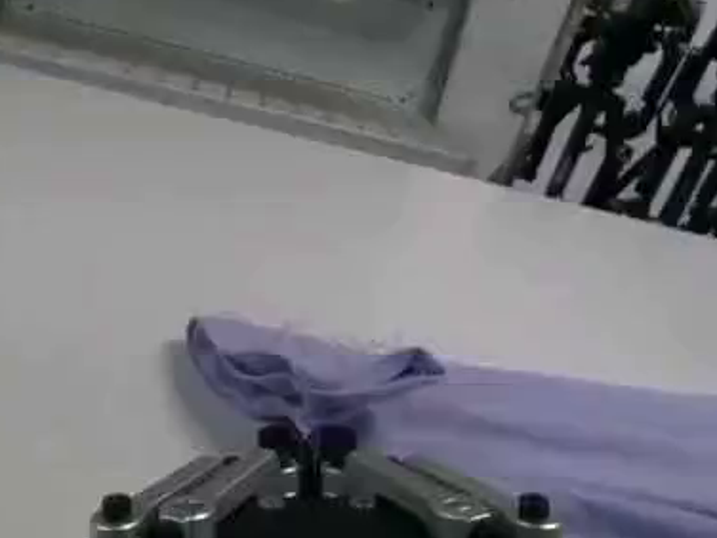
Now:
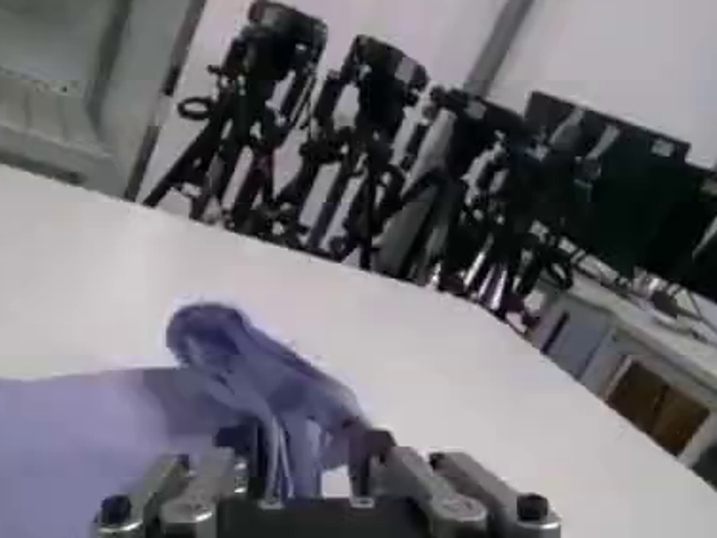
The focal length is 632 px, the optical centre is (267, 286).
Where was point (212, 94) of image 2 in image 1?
[546, 88]
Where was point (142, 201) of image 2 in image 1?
hidden
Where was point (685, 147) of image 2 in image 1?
out of view
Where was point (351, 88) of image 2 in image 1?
[714, 62]
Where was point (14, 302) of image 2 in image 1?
[556, 288]
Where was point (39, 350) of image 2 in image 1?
[603, 325]
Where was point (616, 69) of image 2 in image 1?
out of view
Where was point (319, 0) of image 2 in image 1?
out of view
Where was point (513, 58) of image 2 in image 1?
out of view
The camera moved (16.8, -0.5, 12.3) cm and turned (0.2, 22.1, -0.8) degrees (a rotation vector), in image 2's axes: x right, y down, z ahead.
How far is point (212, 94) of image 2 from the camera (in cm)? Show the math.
Same point in image 1: (546, 88)
Lens distortion: small
With the camera's turn undone = (546, 88) rotated by (-0.2, -22.1, 0.8) degrees = (288, 109)
Parallax in x = 288 − 212 = 76 px
Pixels from centre = 288 − 267 = 21 px
Depth = (focal length × move right − pixels from centre × move ahead) / parallax = (632 × 16.8 − 21 × 12.3) / 76 = (10617.6 − 258.3) / 76 = 10359.3 / 76 = 136.3 cm
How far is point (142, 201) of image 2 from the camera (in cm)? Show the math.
Same point in image 1: hidden, so can't triangulate
Depth ≈ 137.1 cm
